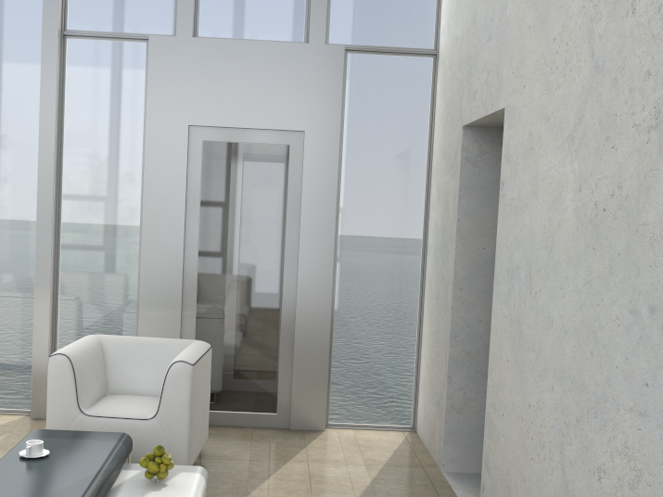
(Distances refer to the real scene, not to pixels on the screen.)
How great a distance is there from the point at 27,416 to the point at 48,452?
7.36 ft

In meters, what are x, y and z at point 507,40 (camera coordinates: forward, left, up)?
(4.07, -0.86, 1.01)

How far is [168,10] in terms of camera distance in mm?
5715

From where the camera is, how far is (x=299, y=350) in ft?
18.9

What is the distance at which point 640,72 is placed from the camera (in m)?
2.58

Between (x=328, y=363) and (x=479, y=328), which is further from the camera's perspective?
(x=328, y=363)

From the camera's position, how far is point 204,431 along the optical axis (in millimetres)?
4928

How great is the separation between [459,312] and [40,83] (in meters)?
3.21

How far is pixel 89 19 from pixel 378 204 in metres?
2.40

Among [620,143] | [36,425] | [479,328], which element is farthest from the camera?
[36,425]

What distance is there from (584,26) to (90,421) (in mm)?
3193

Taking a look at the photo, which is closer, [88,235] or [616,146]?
[616,146]

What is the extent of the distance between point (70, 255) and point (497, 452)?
3348 mm

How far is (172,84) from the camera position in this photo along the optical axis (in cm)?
563

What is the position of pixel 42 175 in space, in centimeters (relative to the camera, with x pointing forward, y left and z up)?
(559, 200, 50)

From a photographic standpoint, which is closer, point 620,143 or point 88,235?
point 620,143

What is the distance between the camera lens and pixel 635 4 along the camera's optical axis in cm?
264

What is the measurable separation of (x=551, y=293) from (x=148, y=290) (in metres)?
3.23

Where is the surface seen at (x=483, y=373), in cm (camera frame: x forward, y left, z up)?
(504, -92, -76)

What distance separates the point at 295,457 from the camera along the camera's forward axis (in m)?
5.15

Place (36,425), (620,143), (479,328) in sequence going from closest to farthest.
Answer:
1. (620,143)
2. (479,328)
3. (36,425)

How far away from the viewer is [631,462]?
249cm

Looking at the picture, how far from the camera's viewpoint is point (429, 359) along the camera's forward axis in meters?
5.59
